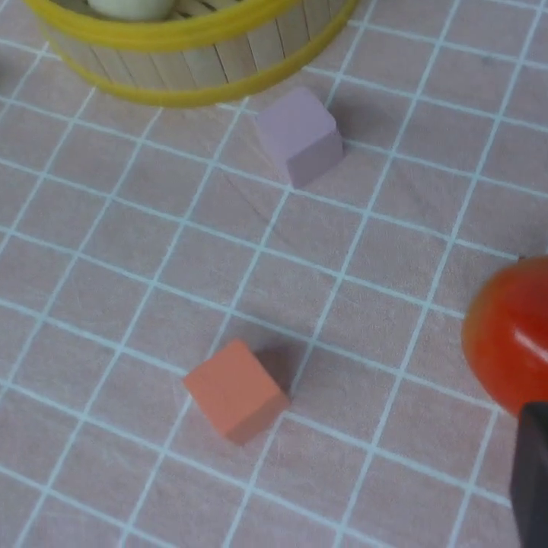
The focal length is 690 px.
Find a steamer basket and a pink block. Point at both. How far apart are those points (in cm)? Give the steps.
Steamer basket: at (199, 59), depth ≈ 38.4 cm
Pink block: at (301, 139), depth ≈ 36.6 cm
Offset in the image plane ≈ 7.4 cm
Depth offset = 38.4 − 36.6 = 1.8 cm
Straight-line distance = √(offset in the image plane² + depth offset²) = √(7.4² + 1.8²) = 7.6 cm
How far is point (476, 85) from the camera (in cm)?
40.4
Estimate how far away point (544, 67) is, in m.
0.402
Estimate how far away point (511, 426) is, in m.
0.337
